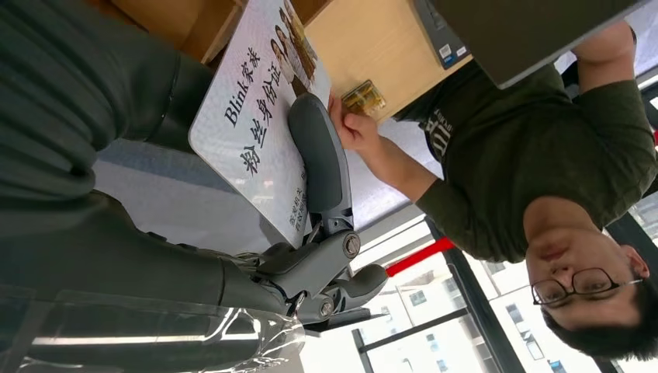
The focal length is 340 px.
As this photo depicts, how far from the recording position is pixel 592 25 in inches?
6.39

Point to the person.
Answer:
(497,148)

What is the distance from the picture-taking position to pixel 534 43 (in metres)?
0.18
